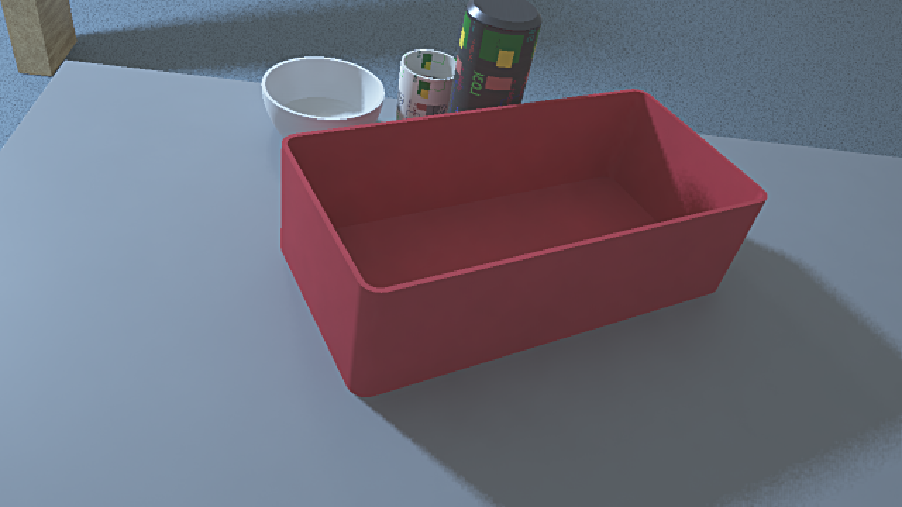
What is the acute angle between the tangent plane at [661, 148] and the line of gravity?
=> 0 deg.
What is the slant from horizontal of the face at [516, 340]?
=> 90 deg.
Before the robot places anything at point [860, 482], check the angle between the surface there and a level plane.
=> 0 deg.
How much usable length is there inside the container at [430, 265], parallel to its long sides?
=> 27.6 centimeters.
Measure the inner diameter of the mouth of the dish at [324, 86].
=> 8.9 centimeters.
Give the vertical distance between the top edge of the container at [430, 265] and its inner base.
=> 8.0 centimeters.
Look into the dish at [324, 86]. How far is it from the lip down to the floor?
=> 3.1 centimeters.
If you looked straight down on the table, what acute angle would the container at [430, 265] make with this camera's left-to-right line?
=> 27 deg.
